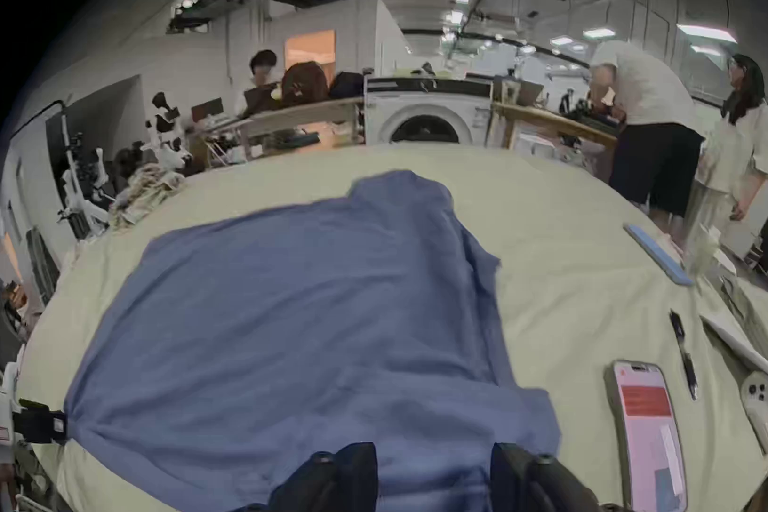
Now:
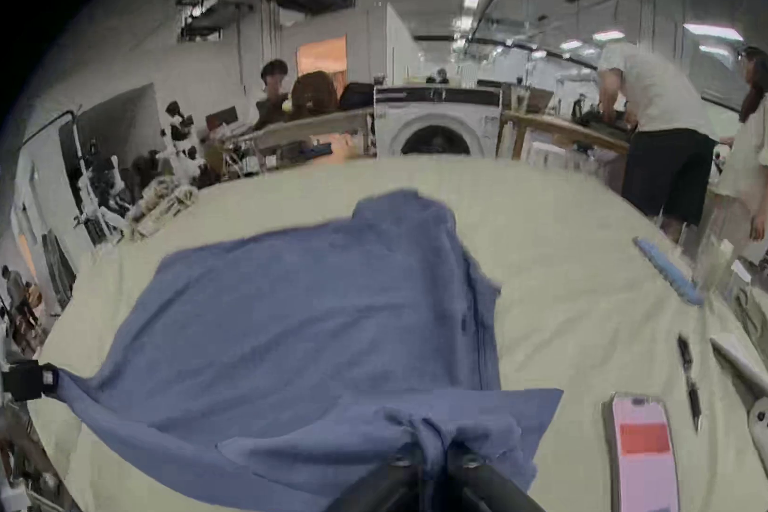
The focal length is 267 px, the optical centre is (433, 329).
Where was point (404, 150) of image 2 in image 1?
[393, 139]
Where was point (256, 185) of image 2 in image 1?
[245, 170]
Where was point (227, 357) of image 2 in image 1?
[220, 331]
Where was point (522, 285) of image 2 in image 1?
[518, 261]
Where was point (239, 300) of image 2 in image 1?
[232, 275]
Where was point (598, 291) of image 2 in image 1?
[592, 268]
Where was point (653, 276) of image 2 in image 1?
[643, 258]
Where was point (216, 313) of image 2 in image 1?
[208, 289]
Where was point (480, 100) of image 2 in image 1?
[471, 91]
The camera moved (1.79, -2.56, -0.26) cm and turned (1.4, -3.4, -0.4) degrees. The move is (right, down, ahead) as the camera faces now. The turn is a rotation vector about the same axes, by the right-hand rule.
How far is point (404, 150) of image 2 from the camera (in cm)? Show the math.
Same point in image 1: (393, 139)
Lens distortion: too large to triangulate
Estimated depth ≈ 112.7 cm
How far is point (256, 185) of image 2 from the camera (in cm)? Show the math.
Same point in image 1: (245, 170)
Lens distortion: too large to triangulate
Estimated depth ≈ 68.9 cm
